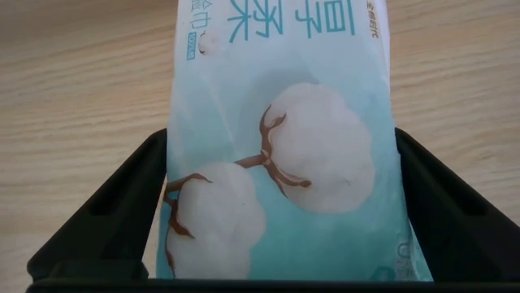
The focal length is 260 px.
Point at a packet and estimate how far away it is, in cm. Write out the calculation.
Pixel: (284, 207)
Opposite edges: (168, 140), (395, 140)
Size in pixels = 395 - 168 = 227 px
True size ≈ 9.0 cm
Distance = focal length * true size / size in pixels = 260 * 9.0 / 227 = 10.3 cm
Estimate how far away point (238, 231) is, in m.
0.102
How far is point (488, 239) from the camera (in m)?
0.067
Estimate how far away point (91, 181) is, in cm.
17.7
